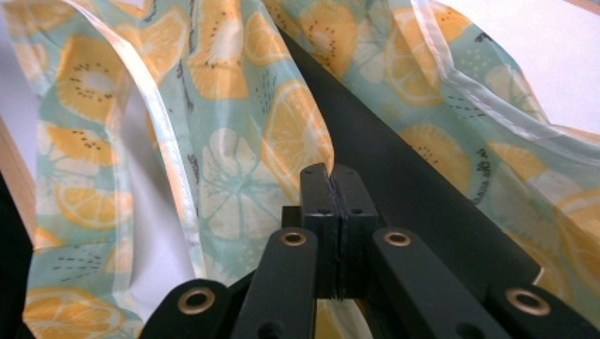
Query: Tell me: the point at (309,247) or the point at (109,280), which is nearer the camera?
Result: the point at (309,247)
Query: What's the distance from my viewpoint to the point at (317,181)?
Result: 95 millimeters
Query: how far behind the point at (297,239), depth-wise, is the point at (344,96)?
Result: 80 millimeters
